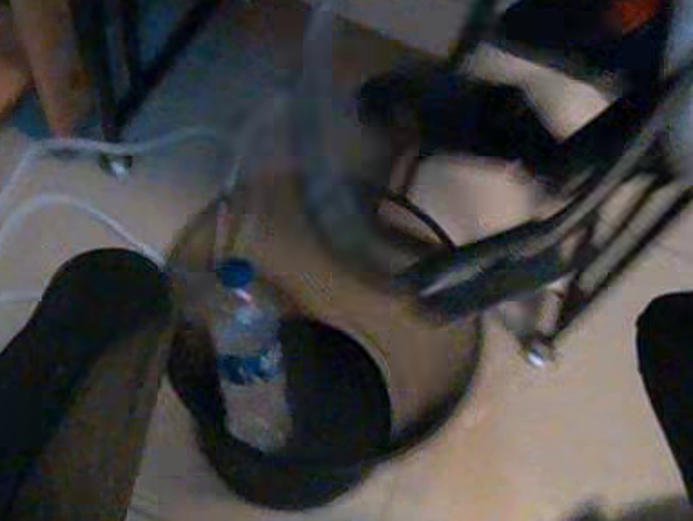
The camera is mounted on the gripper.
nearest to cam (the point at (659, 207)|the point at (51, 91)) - the point at (659, 207)
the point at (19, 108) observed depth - 0.88 metres
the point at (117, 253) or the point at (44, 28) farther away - the point at (44, 28)
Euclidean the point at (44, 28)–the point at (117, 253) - 0.77 metres
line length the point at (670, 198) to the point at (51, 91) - 0.66 metres
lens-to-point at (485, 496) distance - 0.76 metres
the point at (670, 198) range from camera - 0.63 metres
